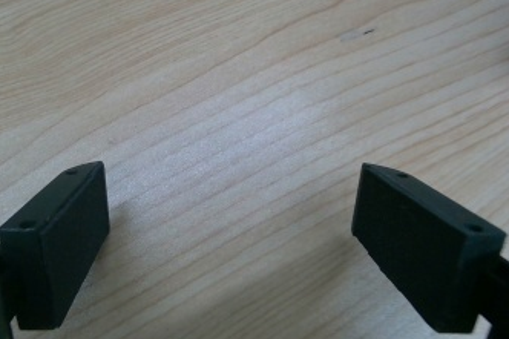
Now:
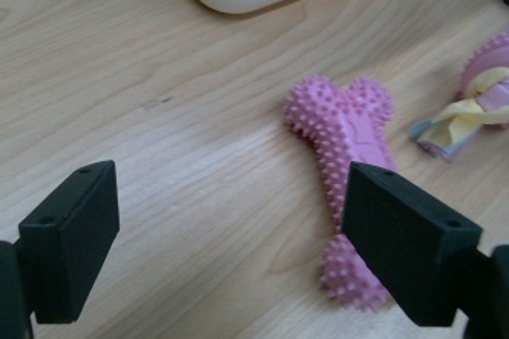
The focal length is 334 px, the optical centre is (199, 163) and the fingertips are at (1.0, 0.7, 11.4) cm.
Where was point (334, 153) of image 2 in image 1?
out of view
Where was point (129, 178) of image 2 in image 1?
[333, 127]
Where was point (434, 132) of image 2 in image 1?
out of view
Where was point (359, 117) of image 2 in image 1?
out of view
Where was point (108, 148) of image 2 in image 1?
[299, 85]
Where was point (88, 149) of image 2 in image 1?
[274, 85]
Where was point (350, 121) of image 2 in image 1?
out of view
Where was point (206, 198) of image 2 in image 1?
[443, 163]
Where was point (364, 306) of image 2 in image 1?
out of view
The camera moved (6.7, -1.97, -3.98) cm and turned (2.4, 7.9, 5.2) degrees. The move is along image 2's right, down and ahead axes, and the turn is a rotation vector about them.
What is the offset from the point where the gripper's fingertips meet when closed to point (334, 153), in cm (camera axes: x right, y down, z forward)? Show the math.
Match in image 1: out of view, so can't triangulate
Depth ≈ 16.5 cm
Right of the camera = (x − centre x) × depth ÷ focal length = (334 − 199) × 16.5 ÷ 334 = 6.7 cm
Down from the camera = (y − centre y) × depth ÷ focal length = (153 − 163) × 16.5 ÷ 334 = -0.5 cm
From the fingertips = (right, down, depth) − fingertips = (6.7, -0.5, 16.5) − (1.0, 0.7, 11.4) = (5.7, -1.2, 5.1) cm
If I closed now, would that point be between the fingertips? no
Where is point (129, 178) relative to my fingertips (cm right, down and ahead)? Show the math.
Match in image 1: (333, 127)
Lens distortion: small
Without the rotation = (333, 127) rotated by (-2.4, -7.9, -5.2) degrees = (279, 133)
Parallax in x = 279 − 129 = 150 px
Pixels from centre = 279 − 199 = 80 px
Depth = (focal length × move right − pixels from centre × move ahead) ÷ parallax = (334 × 6.7 − 80 × (-3.98)) ÷ 150 = (2237.8 − (-318.4)) ÷ 150 = 2556.2 ÷ 150 = 17.0 cm
Right of the camera = (x − centre x) × depth ÷ focal length = (129 − 199) × 17.0 ÷ 334 = -3.6 cm
Down from the camera = (y − centre y) × depth ÷ focal length = (178 − 163) × 17.0 ÷ 334 = 0.8 cm
From the fingertips = (right, down, depth) − fingertips = (-3.6, 0.8, 17.0) − (1.0, 0.7, 11.4) = (-4.6, 0.1, 5.6) cm
If I closed now, would that point be between the fingertips? no
